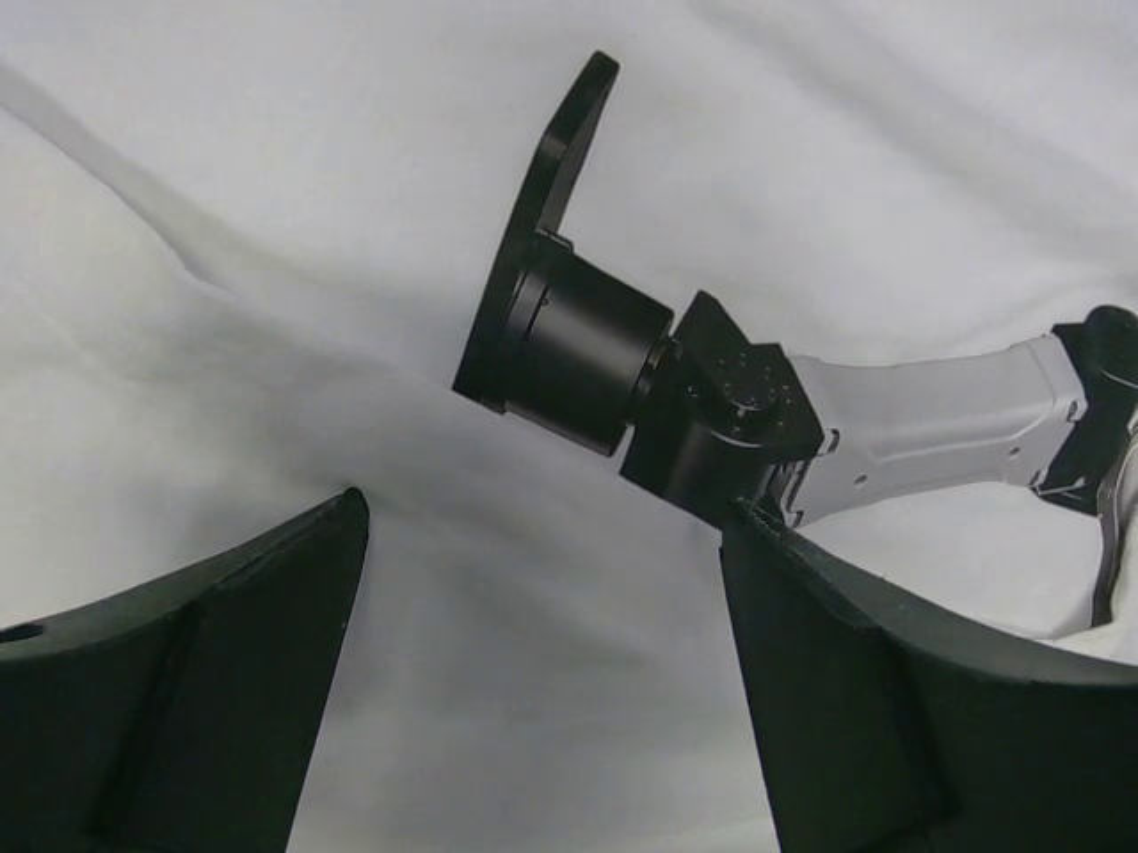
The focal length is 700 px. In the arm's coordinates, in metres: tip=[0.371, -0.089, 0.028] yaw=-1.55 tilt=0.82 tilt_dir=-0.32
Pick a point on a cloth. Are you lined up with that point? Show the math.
Cloth: pixel (258, 194)
Where the gripper would land, going straight down: (518, 498)
Gap right in the image ≈ -0.054 m
Gap up in the image ≈ 0.065 m
Image right, in the arm's axes = (cos(yaw), sin(yaw)) = (cos(-1.55), sin(-1.55)) = (0.021, -1.000)
Image up, in the arm's axes = (-sin(yaw), cos(yaw)) = (1.000, 0.021)
Move = gap right · image right + gap up · image up = -0.054 · (0.021, -1.000) + 0.065 · (1.000, 0.021) = (0.064, 0.055) m
Goal = tip + move = (0.371, -0.089) + (0.064, 0.055) = (0.435, -0.034) m
Length of the move = √(0.064² + 0.055²) = 0.084 m
Lined up (within 0.02 m)? 0.084 ≥ 0.02, so no
